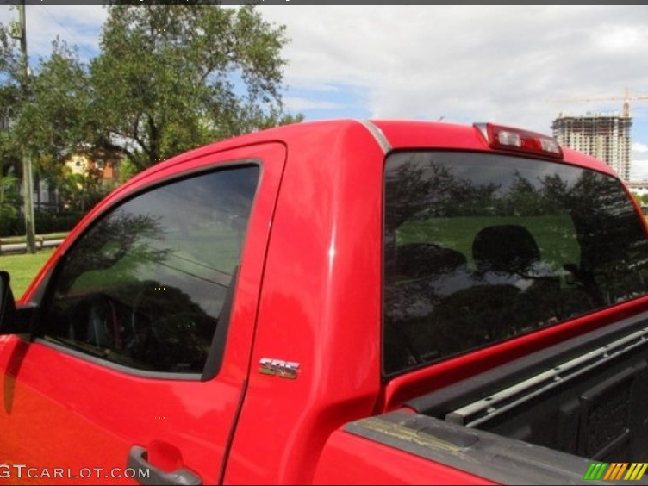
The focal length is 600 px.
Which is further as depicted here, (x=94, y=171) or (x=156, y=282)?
(x=94, y=171)

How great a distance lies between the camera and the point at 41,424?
6.44 feet

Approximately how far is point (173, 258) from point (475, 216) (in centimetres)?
94

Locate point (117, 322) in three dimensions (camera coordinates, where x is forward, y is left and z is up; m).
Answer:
(2.01, 0.69, -0.27)

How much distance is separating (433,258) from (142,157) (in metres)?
22.7

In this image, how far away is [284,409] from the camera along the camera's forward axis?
1256 mm

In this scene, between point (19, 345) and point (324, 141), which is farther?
point (19, 345)

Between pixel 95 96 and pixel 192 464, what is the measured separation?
68.9 feet

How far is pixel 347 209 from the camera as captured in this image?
137 cm

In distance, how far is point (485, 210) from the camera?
6.30 ft

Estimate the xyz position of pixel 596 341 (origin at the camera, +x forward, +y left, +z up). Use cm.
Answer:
(200, -92, -33)

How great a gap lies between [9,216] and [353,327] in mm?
42159

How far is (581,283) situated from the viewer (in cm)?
230

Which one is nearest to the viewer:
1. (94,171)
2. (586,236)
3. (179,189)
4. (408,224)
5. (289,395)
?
(289,395)

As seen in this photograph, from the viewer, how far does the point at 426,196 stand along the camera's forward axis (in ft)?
5.39

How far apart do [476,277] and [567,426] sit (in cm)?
50

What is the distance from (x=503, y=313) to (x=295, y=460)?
0.89m

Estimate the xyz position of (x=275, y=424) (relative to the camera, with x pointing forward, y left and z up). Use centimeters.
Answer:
(125, 10, -38)

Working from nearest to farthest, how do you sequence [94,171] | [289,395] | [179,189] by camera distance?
[289,395], [179,189], [94,171]

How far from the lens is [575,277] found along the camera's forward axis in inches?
90.2

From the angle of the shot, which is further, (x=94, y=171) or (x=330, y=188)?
(x=94, y=171)

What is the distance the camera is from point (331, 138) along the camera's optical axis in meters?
1.45

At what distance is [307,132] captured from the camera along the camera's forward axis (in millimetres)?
1517
